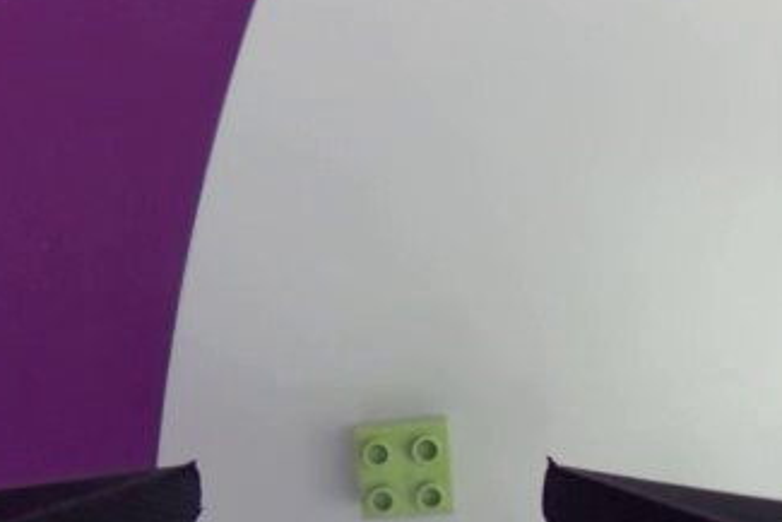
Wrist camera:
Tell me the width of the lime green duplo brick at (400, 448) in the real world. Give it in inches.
1.2 inches or so.
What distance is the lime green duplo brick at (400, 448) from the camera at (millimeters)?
It's 185 millimeters away.
